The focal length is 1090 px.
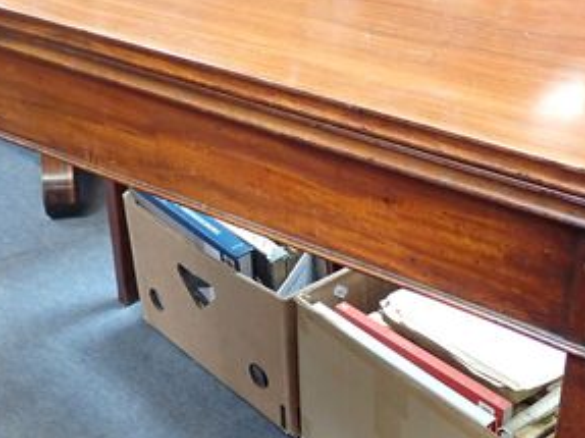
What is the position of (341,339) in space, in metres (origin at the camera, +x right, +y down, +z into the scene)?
(0.06, 0.16, 1.42)

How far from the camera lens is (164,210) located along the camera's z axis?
1.71 m

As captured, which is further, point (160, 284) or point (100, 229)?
point (100, 229)

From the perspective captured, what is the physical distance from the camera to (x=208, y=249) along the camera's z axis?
1.61 meters

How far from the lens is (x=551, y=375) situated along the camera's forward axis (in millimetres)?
1302

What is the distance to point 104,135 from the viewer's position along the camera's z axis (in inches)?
40.1

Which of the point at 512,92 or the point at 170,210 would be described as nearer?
the point at 512,92

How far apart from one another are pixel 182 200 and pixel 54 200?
1276 millimetres

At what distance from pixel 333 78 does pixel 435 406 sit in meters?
0.58

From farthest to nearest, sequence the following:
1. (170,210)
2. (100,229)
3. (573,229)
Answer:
(100,229), (170,210), (573,229)

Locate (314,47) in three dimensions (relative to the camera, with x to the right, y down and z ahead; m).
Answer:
(0.02, -0.14, 0.90)

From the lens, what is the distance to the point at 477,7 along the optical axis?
97cm

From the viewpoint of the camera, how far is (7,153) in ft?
8.13

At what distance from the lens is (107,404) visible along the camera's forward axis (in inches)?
67.4

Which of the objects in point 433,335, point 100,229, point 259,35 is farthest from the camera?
point 100,229

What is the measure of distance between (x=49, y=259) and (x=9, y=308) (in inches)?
6.7

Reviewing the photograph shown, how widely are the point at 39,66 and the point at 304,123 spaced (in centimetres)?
31

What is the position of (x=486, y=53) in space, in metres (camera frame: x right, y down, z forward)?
(0.15, -0.13, 0.88)

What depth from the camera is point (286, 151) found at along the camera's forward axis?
2.88 ft

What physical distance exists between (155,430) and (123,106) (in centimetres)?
79

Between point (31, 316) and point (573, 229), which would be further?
point (31, 316)

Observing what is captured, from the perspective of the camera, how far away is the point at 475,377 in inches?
52.3

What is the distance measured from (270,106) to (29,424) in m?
1.00
